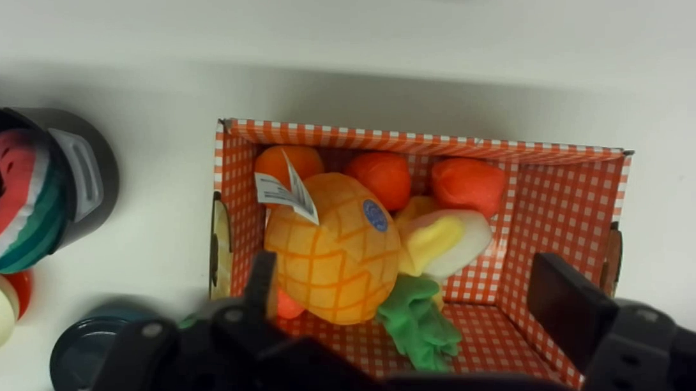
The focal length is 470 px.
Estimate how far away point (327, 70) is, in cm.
37.8
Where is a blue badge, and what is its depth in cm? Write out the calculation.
Pixel: (375, 217)
Endpoints: (364, 201), (386, 230)
Size in the image = √((386 − 364)² + (230 − 201)²) = 36 px
Real size ≈ 2.3 cm
Distance = focal length × real size / size in the image = 470 × 2.3 / 36 = 30.0 cm
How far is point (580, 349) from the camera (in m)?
0.130
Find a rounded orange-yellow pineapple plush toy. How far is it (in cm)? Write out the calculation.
Pixel: (338, 255)
Endpoints: (290, 296), (381, 205)
Size in the image = √((381 − 290)² + (296 − 205)²) = 129 px
Real size ≈ 8.1 cm
Distance = focal length × real size / size in the image = 470 × 8.1 / 129 = 29.5 cm
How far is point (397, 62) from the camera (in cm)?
37.6
